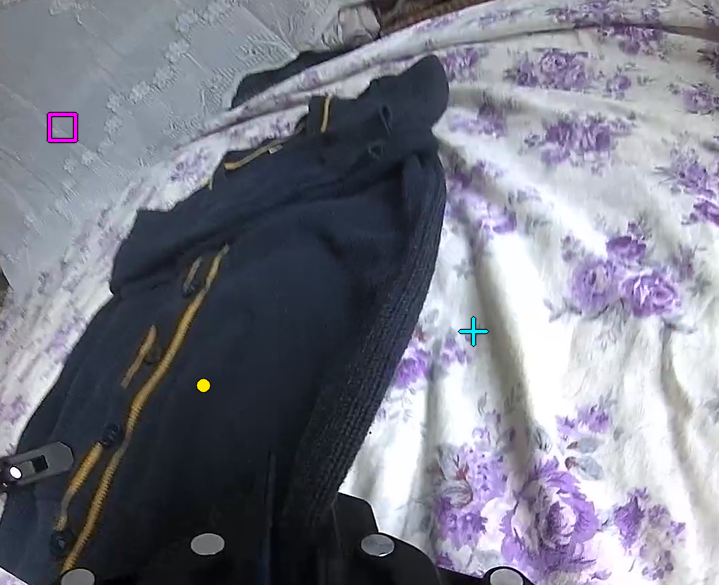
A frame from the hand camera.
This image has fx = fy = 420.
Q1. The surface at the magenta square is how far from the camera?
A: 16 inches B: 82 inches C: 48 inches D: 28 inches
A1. D: 28 inches

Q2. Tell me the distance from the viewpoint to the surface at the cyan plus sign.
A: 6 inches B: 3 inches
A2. A: 6 inches

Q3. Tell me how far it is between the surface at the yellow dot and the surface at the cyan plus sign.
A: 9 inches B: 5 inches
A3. B: 5 inches

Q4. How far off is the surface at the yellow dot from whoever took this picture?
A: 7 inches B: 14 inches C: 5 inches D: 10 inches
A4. A: 7 inches

